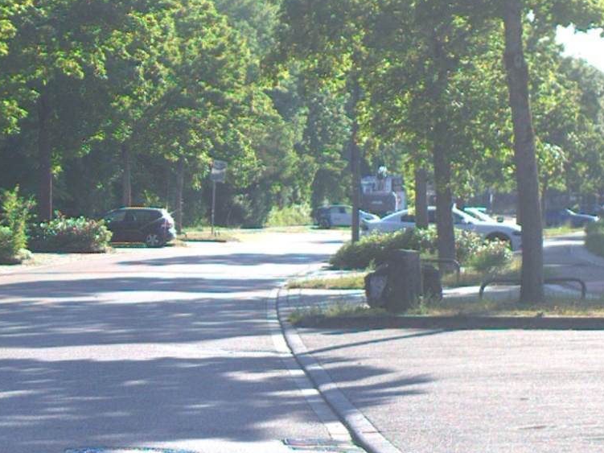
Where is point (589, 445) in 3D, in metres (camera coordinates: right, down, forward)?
(1.88, 1.42, 18.18)

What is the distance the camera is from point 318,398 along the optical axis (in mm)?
23232

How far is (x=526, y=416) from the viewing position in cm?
2046

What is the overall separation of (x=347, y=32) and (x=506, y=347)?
19600mm

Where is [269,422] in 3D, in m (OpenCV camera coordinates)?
(-0.24, 1.47, 20.90)

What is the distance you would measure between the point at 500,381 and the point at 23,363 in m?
4.97

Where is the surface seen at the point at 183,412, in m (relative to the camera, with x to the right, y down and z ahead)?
(-0.92, 1.44, 21.48)

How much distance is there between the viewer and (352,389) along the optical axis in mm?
24111

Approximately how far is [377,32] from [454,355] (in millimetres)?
21196

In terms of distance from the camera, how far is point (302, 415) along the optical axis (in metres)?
21.4

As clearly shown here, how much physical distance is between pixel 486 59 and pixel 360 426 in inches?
1265

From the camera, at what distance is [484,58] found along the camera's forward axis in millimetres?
51925

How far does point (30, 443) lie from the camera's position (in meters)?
18.2

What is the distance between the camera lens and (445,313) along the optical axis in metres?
34.9

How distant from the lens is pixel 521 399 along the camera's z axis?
73.2ft

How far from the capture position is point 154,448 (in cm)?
1822
